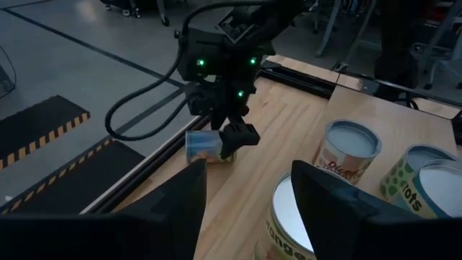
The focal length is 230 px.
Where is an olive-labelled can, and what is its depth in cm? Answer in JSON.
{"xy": [350, 145], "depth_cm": 27.8}
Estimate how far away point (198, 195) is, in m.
0.085
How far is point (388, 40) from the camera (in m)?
0.488
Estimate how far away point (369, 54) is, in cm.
284.5
